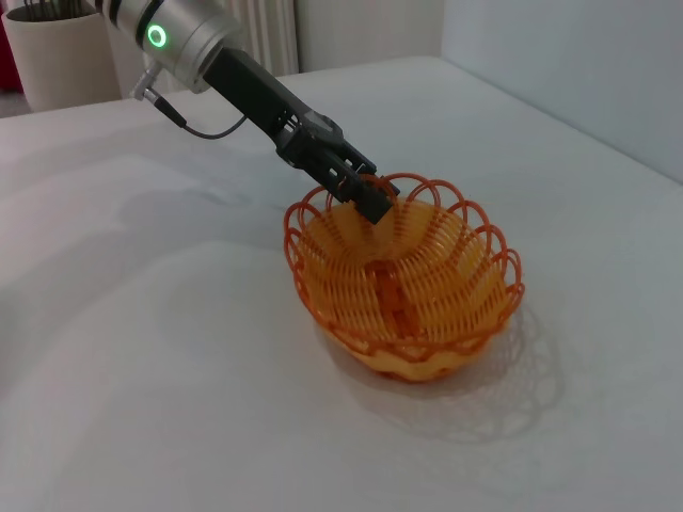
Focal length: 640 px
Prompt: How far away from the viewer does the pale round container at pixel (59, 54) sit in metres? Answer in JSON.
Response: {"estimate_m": 1.908}

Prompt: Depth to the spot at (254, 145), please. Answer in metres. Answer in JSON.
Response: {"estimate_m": 0.620}

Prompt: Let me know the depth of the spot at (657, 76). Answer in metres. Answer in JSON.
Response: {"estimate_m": 0.523}

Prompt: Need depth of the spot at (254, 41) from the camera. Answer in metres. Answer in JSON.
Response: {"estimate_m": 1.952}

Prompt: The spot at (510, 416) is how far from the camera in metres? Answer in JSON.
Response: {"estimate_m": 0.322}

